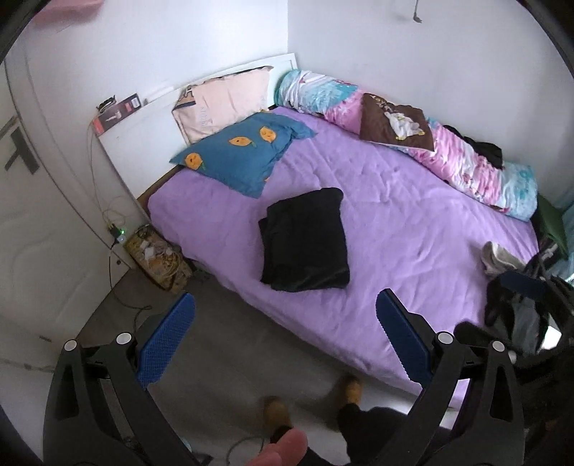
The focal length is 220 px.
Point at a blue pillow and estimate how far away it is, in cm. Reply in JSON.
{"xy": [244, 154], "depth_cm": 94.1}
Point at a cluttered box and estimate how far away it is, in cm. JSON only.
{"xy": [158, 258], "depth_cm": 99.6}
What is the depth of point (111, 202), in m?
0.829
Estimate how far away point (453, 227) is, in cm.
81.3
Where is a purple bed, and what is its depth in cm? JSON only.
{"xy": [413, 215], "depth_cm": 85.7}
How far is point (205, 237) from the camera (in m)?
0.802
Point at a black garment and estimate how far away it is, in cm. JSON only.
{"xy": [305, 240], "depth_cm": 70.0}
